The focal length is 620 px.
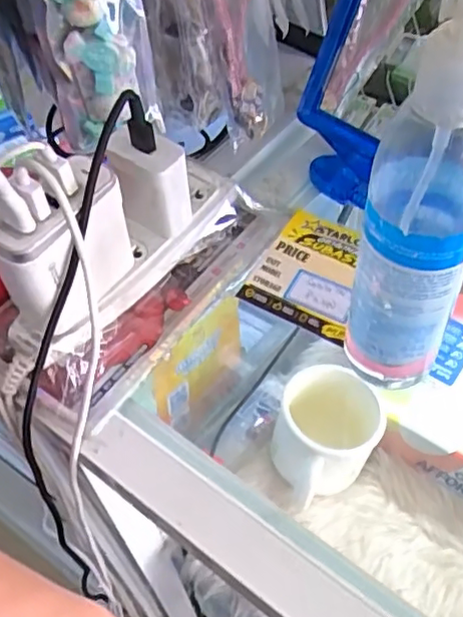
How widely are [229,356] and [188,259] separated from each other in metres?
0.215

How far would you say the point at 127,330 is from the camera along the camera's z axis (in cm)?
34.1

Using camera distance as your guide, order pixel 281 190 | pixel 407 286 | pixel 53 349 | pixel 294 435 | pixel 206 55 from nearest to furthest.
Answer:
pixel 407 286
pixel 53 349
pixel 206 55
pixel 281 190
pixel 294 435

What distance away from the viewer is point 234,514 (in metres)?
0.281

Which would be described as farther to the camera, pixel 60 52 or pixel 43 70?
pixel 43 70

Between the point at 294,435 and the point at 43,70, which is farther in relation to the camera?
the point at 294,435

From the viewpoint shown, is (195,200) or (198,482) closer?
(198,482)

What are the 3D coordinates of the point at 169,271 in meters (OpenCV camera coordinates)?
(-0.035, -0.021, 0.357)

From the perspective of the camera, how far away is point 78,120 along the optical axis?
36.8 centimetres

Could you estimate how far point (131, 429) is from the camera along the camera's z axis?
311 mm

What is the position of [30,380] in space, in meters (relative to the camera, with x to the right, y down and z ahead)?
(-0.102, 0.036, 0.324)

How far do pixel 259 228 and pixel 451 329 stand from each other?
295 millimetres

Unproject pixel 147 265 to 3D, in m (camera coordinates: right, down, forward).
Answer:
(-0.045, -0.023, 0.340)

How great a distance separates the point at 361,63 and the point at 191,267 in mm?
225

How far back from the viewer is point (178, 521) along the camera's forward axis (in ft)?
0.923

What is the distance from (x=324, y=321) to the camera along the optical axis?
13.54 inches

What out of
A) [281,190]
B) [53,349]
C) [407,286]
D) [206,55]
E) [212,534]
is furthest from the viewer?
[281,190]

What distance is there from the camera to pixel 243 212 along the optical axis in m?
0.381

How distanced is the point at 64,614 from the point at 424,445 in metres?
0.376

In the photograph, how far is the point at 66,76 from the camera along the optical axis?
0.340 meters

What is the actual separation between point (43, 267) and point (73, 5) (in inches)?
5.27

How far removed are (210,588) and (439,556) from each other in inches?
7.07

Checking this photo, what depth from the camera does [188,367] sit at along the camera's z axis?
0.513 meters
